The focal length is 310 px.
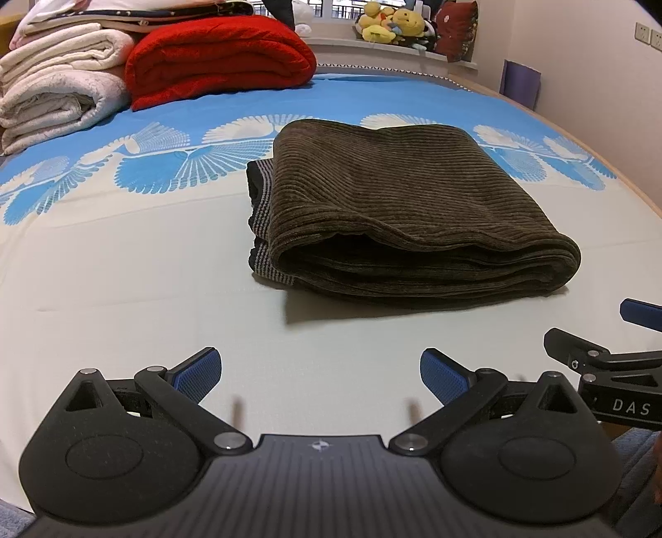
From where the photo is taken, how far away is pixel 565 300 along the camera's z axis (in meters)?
0.25

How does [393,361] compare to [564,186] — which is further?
[564,186]

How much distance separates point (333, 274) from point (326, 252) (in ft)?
0.06

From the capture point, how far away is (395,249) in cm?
21.2

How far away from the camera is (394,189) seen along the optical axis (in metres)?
0.28

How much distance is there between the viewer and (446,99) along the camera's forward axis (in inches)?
34.16

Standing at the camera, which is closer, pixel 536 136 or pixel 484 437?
pixel 484 437

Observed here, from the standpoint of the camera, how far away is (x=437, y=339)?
0.22 m

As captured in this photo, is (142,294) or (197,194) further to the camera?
(197,194)

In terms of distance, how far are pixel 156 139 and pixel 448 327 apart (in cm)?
59.6

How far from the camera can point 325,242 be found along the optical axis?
0.20 m

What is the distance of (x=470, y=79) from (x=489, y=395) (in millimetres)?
1793

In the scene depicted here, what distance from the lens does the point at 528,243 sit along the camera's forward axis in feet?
0.71

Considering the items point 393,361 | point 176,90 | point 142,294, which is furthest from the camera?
point 176,90

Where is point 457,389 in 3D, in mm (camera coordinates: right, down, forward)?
(49, 41, 101)

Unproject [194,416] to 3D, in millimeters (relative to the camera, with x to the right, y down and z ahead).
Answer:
(-33, 35, 68)

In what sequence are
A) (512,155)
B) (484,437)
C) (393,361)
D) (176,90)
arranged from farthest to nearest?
(176,90), (512,155), (393,361), (484,437)

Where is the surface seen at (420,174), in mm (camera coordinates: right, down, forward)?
(106, -112, 313)

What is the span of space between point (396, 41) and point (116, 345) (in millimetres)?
1668

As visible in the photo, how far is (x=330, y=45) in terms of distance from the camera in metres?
1.10

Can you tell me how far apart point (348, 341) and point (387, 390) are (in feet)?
0.15

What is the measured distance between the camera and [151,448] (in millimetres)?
51

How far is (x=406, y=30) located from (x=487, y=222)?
4.956 feet
